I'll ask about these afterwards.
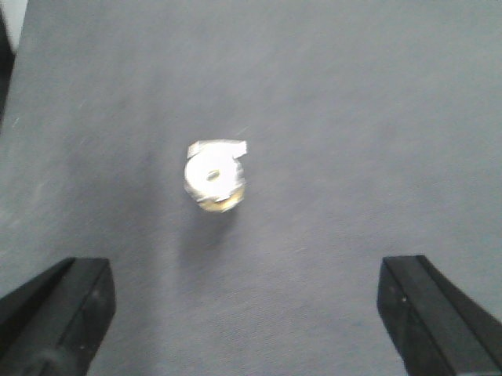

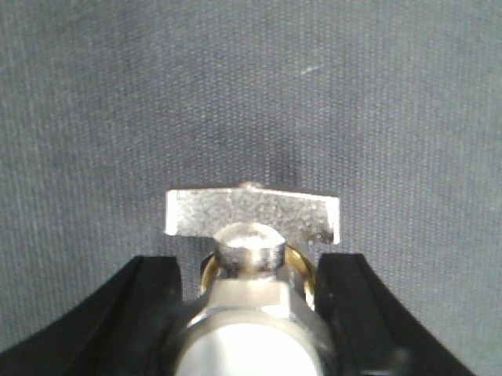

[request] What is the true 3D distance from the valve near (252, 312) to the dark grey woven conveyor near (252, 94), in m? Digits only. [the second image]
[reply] 0.088
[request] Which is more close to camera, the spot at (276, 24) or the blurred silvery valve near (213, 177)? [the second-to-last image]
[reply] blurred silvery valve near (213, 177)
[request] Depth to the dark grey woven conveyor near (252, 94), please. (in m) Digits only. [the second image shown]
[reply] 0.146
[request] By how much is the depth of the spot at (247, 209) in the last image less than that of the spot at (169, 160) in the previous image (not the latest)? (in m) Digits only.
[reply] 0.271
